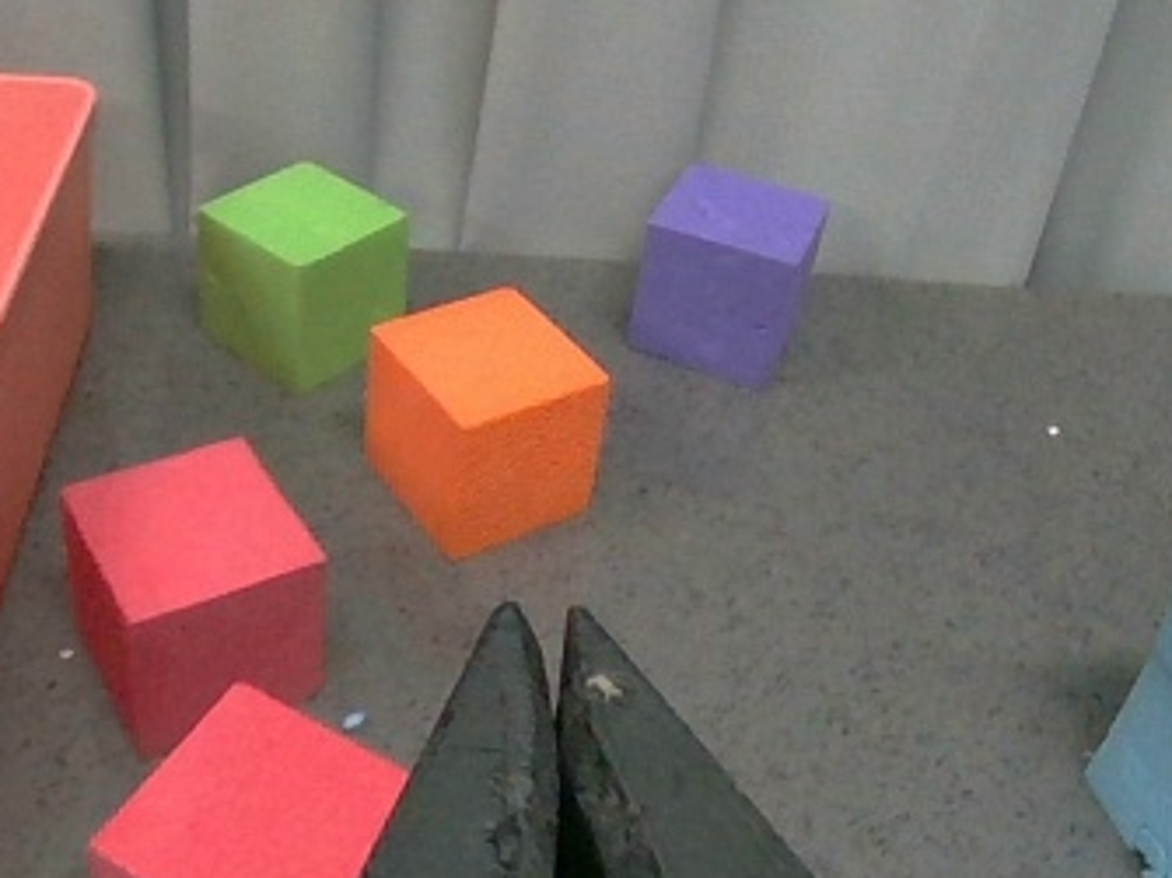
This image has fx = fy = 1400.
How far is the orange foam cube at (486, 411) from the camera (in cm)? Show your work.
Actual span: about 8.5 cm
Opposite edges: (451, 304), (527, 533)
Apparent span = sqrt((527 - 451)^2 + (533 - 304)^2) = 241 px
Depth = focal length * actual span / apparent span = 1400 * 8.5 / 241 = 49.4 cm
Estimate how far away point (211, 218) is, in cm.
55.0
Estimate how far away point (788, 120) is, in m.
0.617
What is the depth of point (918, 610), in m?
0.479
